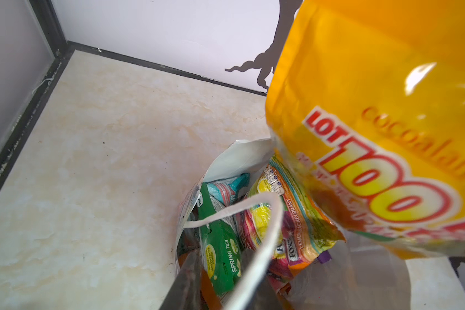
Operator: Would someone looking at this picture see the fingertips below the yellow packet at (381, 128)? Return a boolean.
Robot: true
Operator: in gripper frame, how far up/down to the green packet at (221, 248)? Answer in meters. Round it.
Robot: down by 0.09m
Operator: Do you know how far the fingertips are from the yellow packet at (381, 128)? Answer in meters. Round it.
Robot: roughly 0.09m
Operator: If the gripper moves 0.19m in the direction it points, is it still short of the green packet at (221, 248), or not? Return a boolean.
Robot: false
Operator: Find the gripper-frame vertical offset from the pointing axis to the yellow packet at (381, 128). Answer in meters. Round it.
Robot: up by 0.06m
